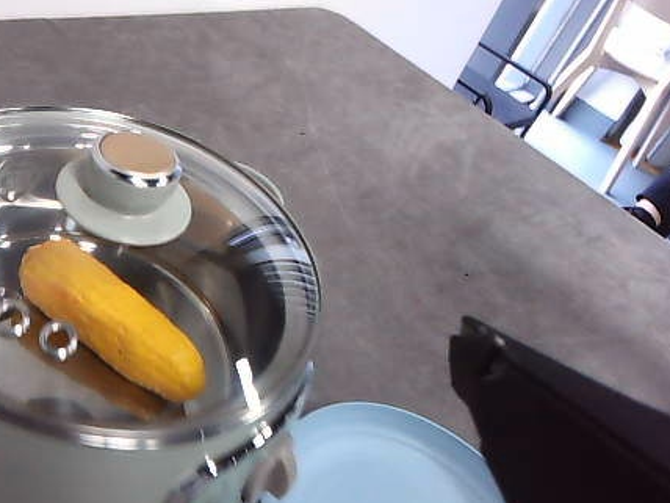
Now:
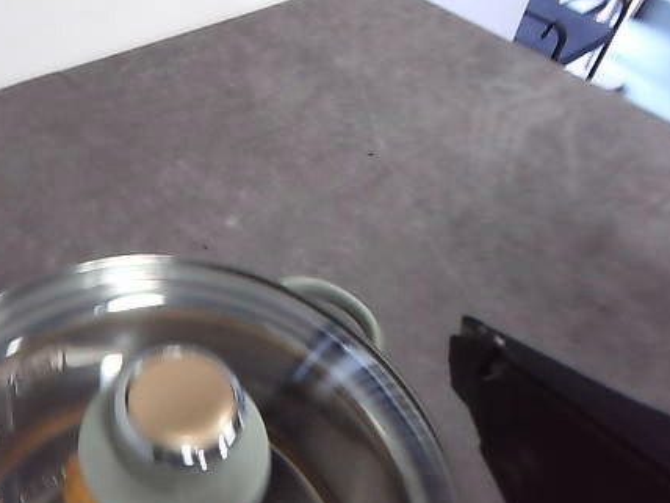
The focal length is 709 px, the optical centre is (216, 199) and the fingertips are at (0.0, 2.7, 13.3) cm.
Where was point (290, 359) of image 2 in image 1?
[211, 206]
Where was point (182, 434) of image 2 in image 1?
[133, 171]
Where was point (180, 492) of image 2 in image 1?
[124, 213]
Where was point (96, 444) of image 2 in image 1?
[71, 185]
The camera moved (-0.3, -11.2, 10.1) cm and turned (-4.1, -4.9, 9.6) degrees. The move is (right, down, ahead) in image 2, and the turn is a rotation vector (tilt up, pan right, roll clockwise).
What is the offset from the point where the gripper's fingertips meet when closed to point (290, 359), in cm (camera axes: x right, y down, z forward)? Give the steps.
In image 1: (211, 206)
Lens distortion: small
Without the rotation = (211, 206) rotated by (4.1, 4.9, -9.6) degrees = (269, 151)
Shift in y = 151 - 359 = -208 px
Pixels from centre = 151 - 199 = -48 px
Depth = (focal length * move down - pixels from centre * move ahead) / shift = (709 * (-11.2) - (-48) * 10.1) / (-208) = (-7940.8 - (-484.8)) / (-208) = -7456 / (-208) = 35.8 cm
Right of the camera = (x - centre x) * depth / focal length = (290 - 216) * 35.8 / 709 = 3.7 cm
Down from the camera = (y - centre y) * depth / focal length = (359 - 199) * 35.8 / 709 = 8.1 cm
From the fingertips = (right, down, depth) - fingertips = (3.7, 8.1, 35.8) - (0.0, 2.7, 13.3) = (3.7, 5.4, 22.5) cm
If I closed now, would that point be between the fingertips? no
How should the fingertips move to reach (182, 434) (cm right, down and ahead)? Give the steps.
In image 1: (133, 171)
Lens distortion: small
Without the rotation = (133, 171) rotated by (4.1, 4.9, -9.6) degrees = (186, 130)
Shift in y = 130 - 434 = -304 px
Pixels from centre = 130 - 199 = -69 px
Depth = (focal length * move down - pixels from centre * move ahead) / shift = (709 * (-11.2) - (-69) * 10.1) / (-304) = (-7940.8 - (-696.9)) / (-304) = -7243.9 / (-304) = 23.8 cm
Right of the camera = (x - centre x) * depth / focal length = (182 - 216) * 23.8 / 709 = -1.1 cm
Down from the camera = (y - centre y) * depth / focal length = (434 - 199) * 23.8 / 709 = 7.9 cm
From the fingertips = (right, down, depth) - fingertips = (-1.1, 7.9, 23.8) - (0.0, 2.7, 13.3) = (-1.1, 5.2, 10.5) cm
If I closed now, would that point be between the fingertips? no
